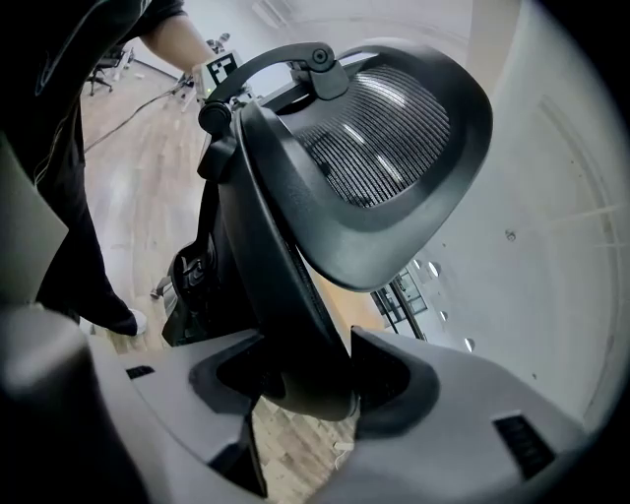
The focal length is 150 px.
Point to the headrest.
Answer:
(384, 149)

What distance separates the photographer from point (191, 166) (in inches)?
49.06
